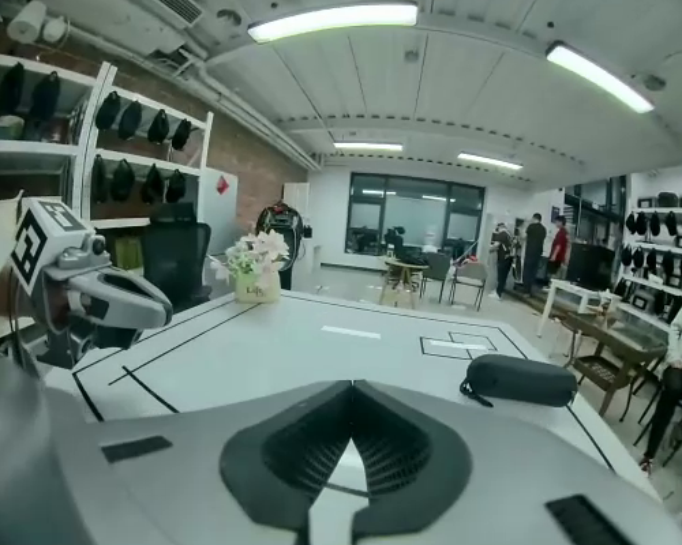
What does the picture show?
A robot gripper is over a white table in a large workshop-like room, with shelves along the sides and people standing in the background.
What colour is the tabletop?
The tabletop is white.
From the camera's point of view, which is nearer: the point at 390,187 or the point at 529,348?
point at 529,348
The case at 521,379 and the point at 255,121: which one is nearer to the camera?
case at 521,379
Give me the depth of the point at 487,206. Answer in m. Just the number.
4.18
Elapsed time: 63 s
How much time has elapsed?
63 seconds have elapsed.
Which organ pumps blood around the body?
The heart
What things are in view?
Table, flowers, zip case, robot gripper, chairs, shelves, people
